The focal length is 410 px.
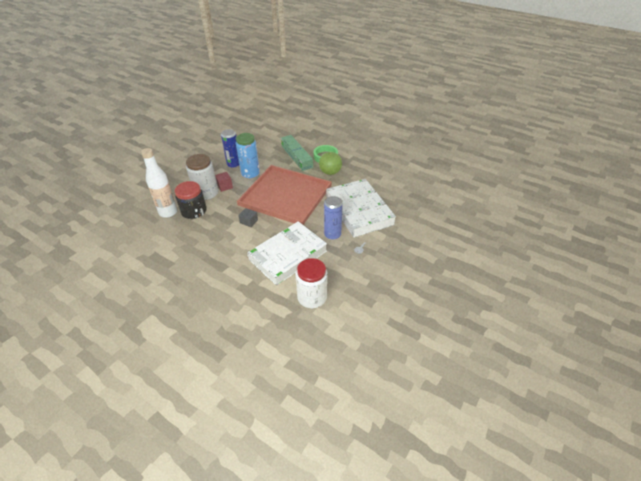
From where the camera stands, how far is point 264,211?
134.2 cm

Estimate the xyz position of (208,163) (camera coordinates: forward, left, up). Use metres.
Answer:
(1.324, 0.357, 0.247)

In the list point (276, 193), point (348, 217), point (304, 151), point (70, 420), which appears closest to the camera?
point (70, 420)

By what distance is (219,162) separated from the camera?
1556mm

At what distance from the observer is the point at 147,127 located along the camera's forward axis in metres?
1.73

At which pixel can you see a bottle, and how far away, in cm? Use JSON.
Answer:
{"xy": [159, 185], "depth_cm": 125.5}

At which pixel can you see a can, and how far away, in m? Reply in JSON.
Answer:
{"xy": [332, 217], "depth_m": 1.197}

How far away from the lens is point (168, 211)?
1329 mm

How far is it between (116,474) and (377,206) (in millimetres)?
958

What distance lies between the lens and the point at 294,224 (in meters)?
1.27

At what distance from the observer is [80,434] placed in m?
0.87

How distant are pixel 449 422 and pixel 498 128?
1.27 metres

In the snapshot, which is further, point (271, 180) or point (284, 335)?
point (271, 180)

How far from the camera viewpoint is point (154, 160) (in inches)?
47.95

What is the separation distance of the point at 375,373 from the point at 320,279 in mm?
254

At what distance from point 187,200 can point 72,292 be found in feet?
1.33

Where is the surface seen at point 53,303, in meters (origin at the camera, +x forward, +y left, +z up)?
(1.105, 0.712, -0.168)

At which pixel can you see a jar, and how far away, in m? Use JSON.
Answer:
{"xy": [190, 200], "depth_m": 1.278}

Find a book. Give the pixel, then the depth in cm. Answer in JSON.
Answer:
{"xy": [286, 252], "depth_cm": 118.7}

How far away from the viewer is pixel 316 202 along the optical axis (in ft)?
4.47

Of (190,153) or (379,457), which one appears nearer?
(379,457)
